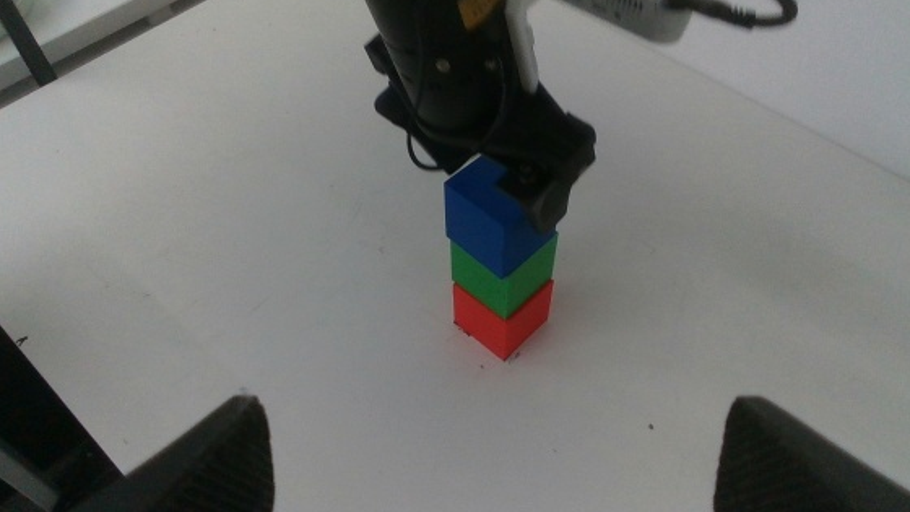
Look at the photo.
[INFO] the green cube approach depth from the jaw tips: 0.33 m.
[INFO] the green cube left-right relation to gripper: Right.
